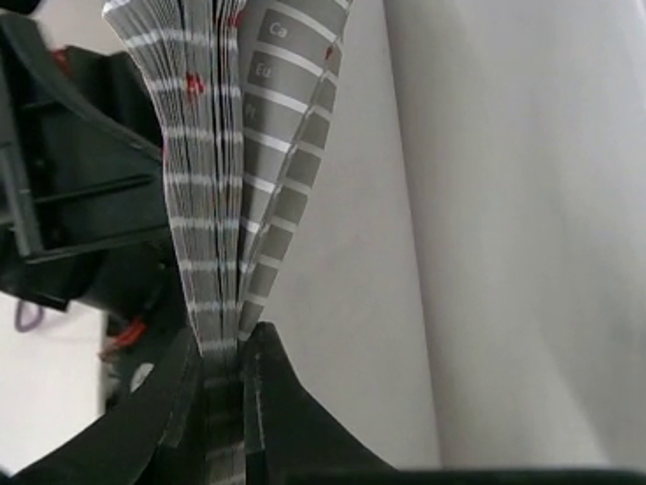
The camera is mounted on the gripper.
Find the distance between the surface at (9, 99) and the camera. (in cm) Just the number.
27.4
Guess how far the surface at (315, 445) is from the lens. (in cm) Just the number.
8.2
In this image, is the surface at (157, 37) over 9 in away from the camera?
no
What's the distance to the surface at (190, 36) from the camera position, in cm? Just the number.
11.4
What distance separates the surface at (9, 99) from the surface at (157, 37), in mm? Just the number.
192
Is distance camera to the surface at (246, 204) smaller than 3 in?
no
